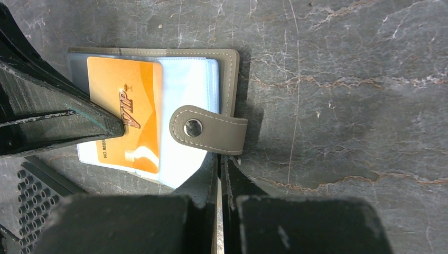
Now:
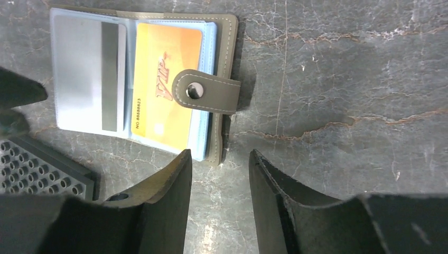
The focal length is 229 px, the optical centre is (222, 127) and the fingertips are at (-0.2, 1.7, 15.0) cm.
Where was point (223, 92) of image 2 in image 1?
[226, 132]
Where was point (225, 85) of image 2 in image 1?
[228, 124]
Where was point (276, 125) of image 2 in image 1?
[287, 174]
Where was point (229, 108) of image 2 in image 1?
[232, 149]
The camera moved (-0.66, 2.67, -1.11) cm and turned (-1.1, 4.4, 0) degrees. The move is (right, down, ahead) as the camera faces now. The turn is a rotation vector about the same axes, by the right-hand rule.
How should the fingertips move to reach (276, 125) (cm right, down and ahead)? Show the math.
In image 1: (287, 174)
Lens distortion: small
Without the rotation = (287, 174) rotated by (1.1, -4.4, 0) degrees = (268, 169)
Disparity in y = 169 - 125 = 44 px
Pixels from centre = 169 - 127 = 42 px
Depth = (focal length × move down - pixels from centre × move ahead) / disparity = (229 × 2.67 - 42 × (-1.11)) / 44 = (611.43 - (-46.62)) / 44 = 658.05 / 44 = 15.0 cm
Right of the camera = (x - centre x) × depth / focal length = (276 - 222) × 15.0 / 229 = 3.5 cm
Down from the camera = (y - centre y) × depth / focal length = (125 - 127) × 15.0 / 229 = -0.1 cm
Offset = (right, down, depth) - fingertips = (3.5, -0.1, 15.0) - (-0.2, 1.7, 15.0) = (3.7, -1.8, 0.0) cm
Is that point where the fingertips would close? maybe
